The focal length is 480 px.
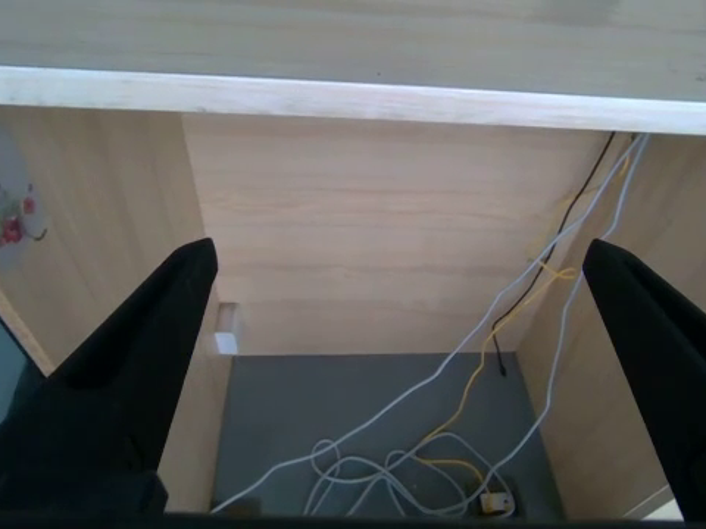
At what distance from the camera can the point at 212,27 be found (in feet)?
0.898

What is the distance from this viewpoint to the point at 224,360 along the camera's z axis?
118.7 centimetres

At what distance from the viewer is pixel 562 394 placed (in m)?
1.109

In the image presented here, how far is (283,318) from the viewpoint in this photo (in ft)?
3.891

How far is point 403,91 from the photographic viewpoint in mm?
250

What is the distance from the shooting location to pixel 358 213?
3.193 feet

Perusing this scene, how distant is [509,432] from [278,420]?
57.5 centimetres

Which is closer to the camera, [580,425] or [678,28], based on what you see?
[678,28]

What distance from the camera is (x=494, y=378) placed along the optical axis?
1.285 metres

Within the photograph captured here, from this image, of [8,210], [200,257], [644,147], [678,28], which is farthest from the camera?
[644,147]

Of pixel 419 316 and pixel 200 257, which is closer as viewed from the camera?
pixel 200 257

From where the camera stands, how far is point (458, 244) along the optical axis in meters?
1.049

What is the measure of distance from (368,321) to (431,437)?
0.322m

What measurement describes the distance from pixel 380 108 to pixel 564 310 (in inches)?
38.60

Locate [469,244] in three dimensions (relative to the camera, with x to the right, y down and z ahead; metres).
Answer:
(0.256, -0.040, 1.051)

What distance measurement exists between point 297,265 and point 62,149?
638 mm

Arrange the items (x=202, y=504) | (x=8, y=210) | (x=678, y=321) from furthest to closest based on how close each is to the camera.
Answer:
(x=202, y=504) > (x=8, y=210) > (x=678, y=321)

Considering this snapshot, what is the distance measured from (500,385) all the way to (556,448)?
205 mm

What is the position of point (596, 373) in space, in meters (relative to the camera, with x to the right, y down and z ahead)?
(0.504, 0.228, 0.984)

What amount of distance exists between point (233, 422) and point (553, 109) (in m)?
1.110

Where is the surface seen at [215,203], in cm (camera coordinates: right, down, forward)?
(-25.7, -11.3, 93.4)

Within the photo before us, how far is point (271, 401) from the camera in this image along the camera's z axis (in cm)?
122.2

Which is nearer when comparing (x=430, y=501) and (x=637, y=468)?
(x=637, y=468)
